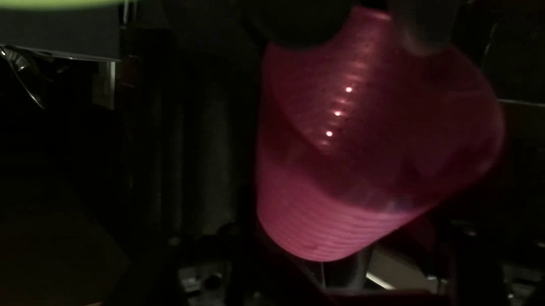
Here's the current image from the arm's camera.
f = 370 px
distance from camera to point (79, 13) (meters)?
0.344 m

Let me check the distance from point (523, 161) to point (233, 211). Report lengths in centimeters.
18.5 cm

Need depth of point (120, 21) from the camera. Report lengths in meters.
0.377 m

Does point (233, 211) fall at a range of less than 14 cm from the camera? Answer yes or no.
no

